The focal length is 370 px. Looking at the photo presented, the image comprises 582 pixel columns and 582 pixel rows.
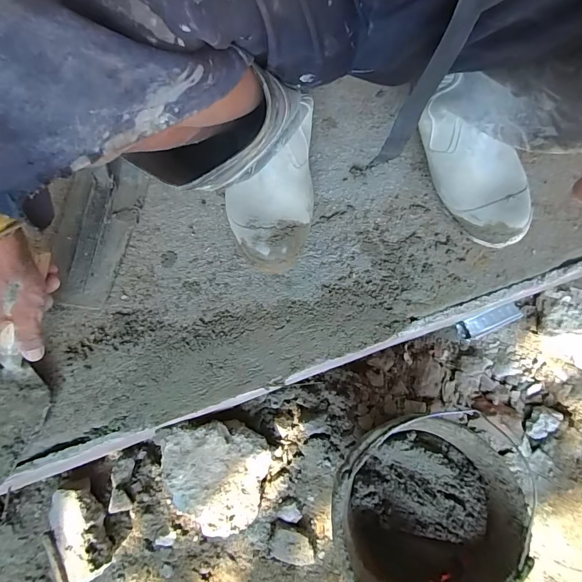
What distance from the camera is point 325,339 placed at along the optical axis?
17.72 inches

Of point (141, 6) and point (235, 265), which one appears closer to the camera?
point (141, 6)

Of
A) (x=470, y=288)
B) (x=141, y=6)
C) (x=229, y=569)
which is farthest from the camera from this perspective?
(x=229, y=569)

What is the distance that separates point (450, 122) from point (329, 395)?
1.437 feet

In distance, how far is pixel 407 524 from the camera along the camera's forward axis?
533mm

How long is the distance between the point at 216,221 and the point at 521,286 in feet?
1.321

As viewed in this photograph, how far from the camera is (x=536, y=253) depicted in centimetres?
47.3

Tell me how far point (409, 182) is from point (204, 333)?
13.41 inches

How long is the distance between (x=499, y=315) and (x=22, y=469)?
707 millimetres

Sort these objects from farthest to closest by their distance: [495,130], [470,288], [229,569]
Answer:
[229,569] → [470,288] → [495,130]

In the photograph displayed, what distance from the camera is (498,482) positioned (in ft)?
1.558

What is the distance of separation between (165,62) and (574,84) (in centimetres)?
31.2

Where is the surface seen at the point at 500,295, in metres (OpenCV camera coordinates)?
(0.264, 0.005, 0.461)

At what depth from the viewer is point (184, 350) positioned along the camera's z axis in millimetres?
451

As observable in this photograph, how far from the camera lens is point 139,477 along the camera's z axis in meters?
0.631

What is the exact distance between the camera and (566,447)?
607 mm

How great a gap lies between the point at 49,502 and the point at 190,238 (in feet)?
1.802

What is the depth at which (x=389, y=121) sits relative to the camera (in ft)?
1.728

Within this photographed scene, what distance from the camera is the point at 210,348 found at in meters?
0.451

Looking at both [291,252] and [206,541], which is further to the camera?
[206,541]

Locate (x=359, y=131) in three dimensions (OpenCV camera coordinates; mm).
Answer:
(99, -230, 526)

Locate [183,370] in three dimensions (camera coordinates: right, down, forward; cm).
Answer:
(-13.2, 9.7, 44.6)

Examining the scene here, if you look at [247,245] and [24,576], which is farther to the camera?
[24,576]
